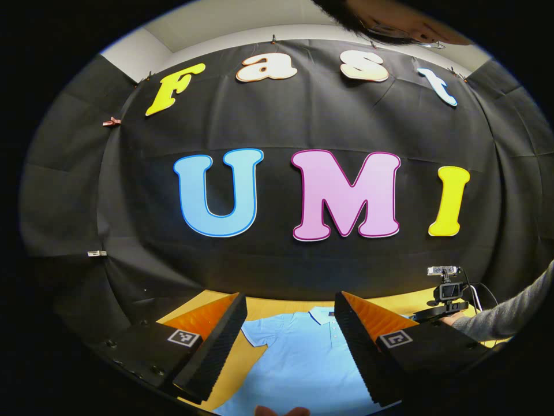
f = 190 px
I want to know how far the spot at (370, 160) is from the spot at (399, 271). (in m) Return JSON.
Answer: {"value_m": 0.482}
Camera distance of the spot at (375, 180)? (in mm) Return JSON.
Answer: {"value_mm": 507}
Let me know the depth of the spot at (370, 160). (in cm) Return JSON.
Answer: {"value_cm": 50.3}
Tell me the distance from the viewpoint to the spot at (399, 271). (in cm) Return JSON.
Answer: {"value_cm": 55.0}
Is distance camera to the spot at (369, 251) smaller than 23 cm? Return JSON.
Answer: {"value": false}
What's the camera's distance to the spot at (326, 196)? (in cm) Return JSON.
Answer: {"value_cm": 54.5}
